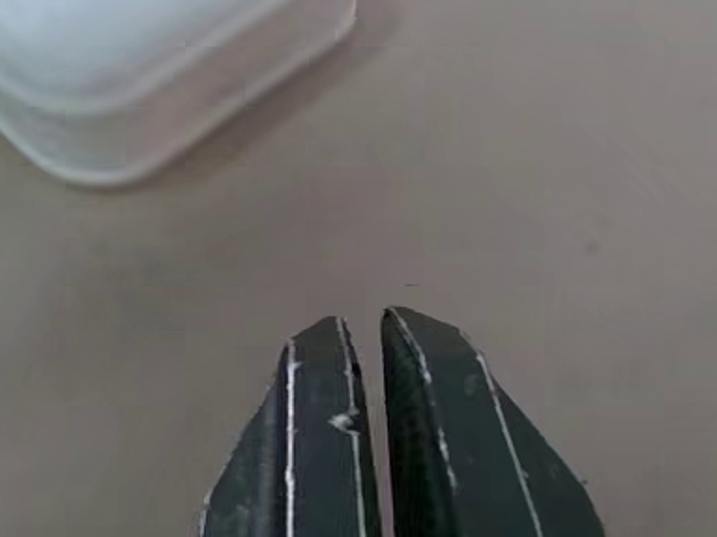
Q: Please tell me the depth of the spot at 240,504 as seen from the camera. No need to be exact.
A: Its depth is about 6cm.
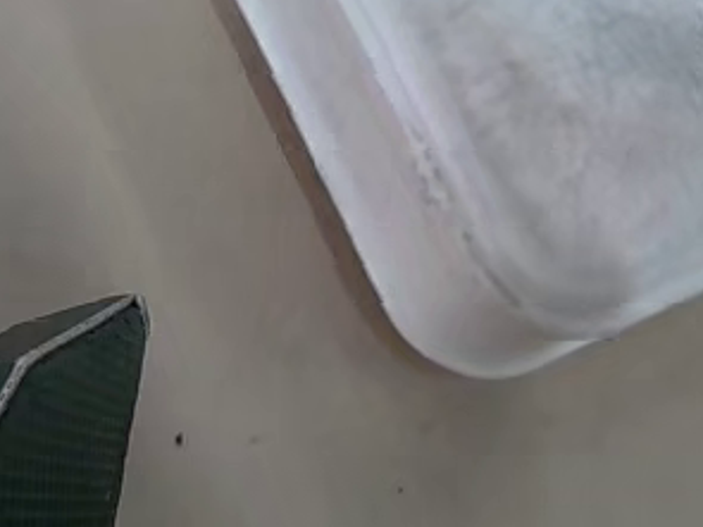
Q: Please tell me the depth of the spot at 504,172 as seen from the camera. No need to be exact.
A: Its depth is about 12cm.
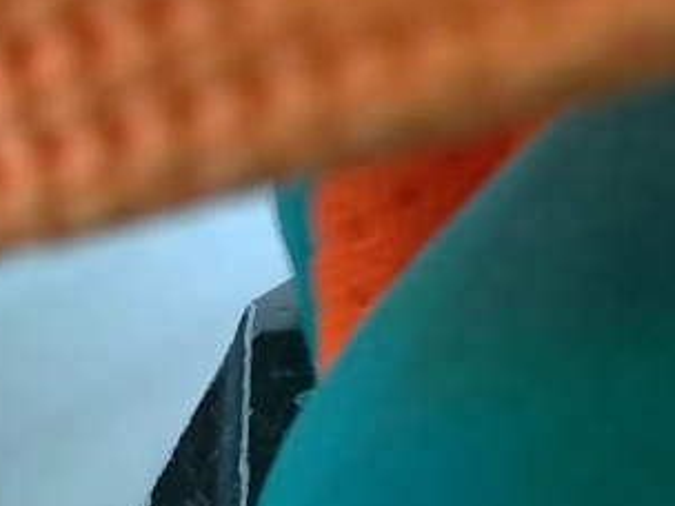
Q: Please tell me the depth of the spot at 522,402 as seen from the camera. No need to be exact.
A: Its depth is about 5cm.
